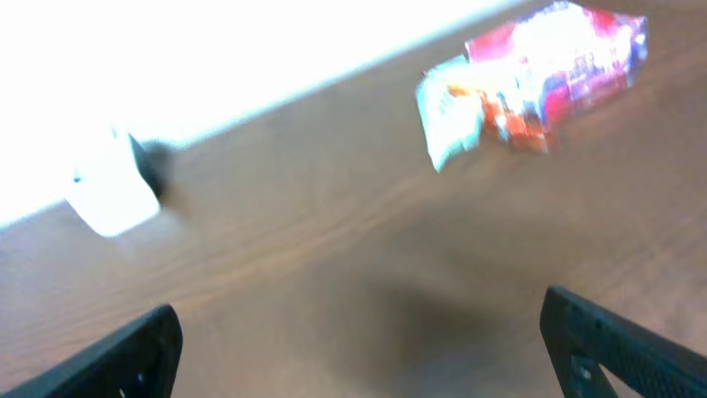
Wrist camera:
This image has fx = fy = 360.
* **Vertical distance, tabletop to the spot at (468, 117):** 3 cm.
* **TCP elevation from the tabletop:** 17 cm.
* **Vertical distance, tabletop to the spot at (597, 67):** 4 cm.
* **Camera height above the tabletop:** 26 cm.
